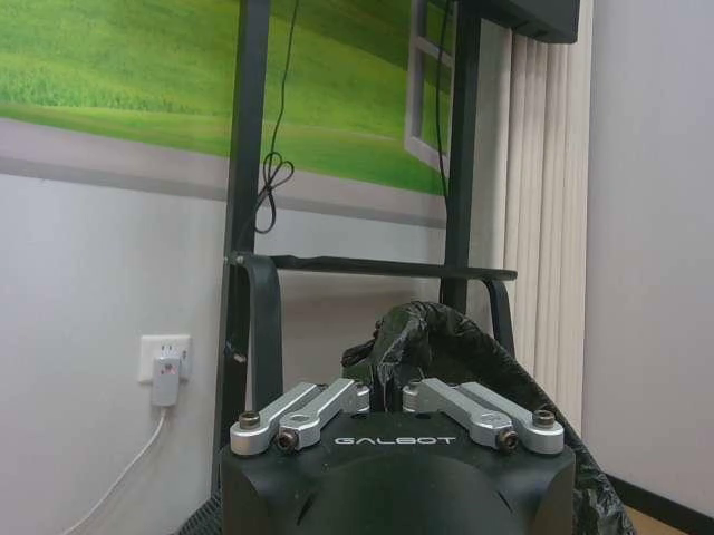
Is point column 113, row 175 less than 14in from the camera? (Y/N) N.
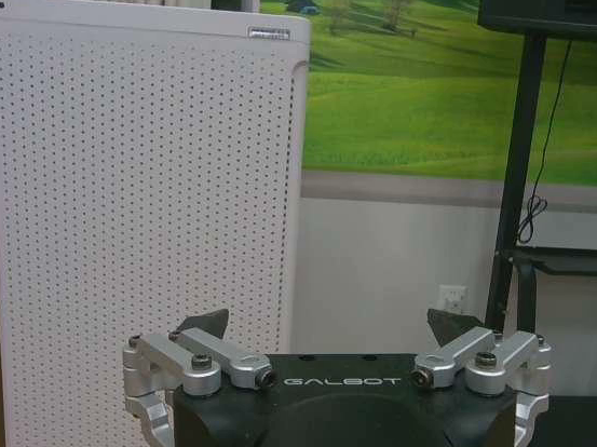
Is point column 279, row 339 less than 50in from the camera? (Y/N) Y.
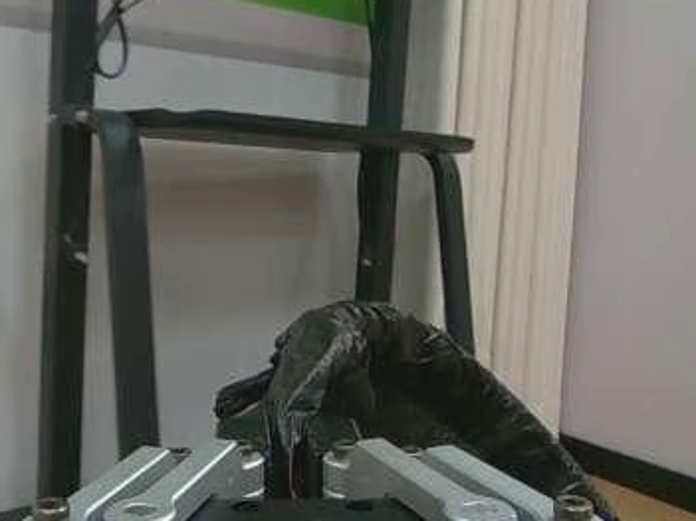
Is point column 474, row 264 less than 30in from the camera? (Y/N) N.
